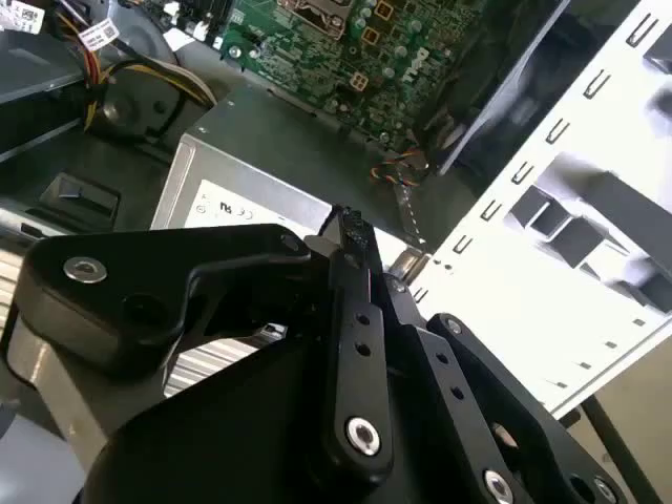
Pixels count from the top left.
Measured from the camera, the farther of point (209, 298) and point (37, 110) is point (37, 110).
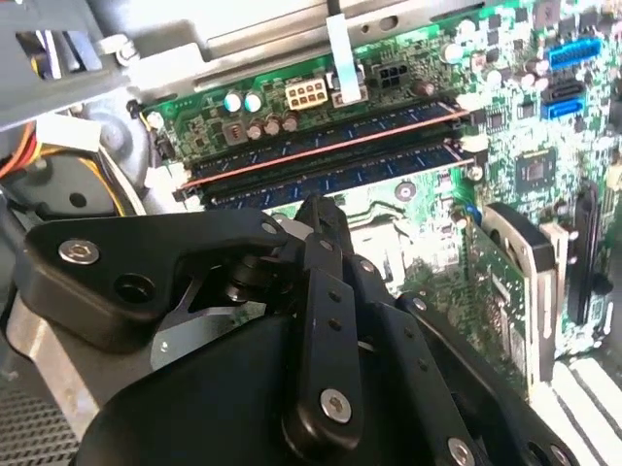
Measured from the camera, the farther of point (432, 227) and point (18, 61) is point (432, 227).
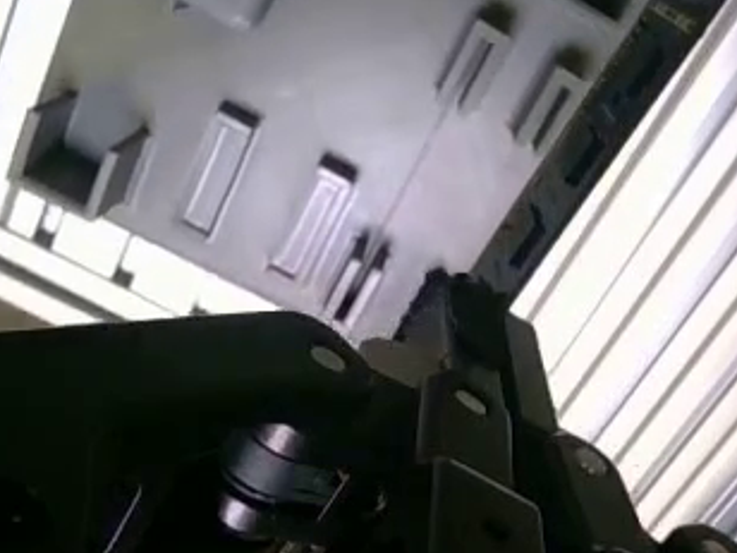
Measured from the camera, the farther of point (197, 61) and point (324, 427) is point (197, 61).
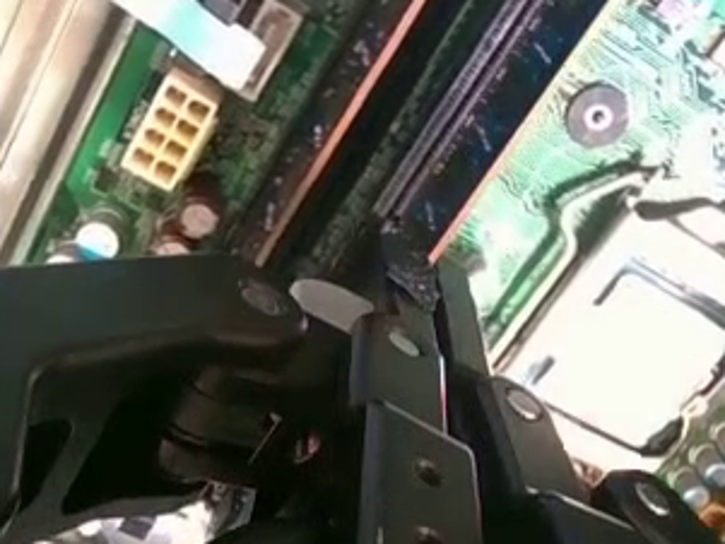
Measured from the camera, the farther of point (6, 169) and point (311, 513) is point (6, 169).
